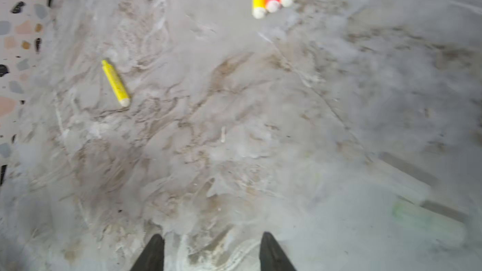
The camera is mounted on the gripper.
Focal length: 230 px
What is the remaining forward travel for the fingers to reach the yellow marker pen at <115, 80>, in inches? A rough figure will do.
Around 12 inches
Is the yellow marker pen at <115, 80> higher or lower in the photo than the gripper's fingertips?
Higher
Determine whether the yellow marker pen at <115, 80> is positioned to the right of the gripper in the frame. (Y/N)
N
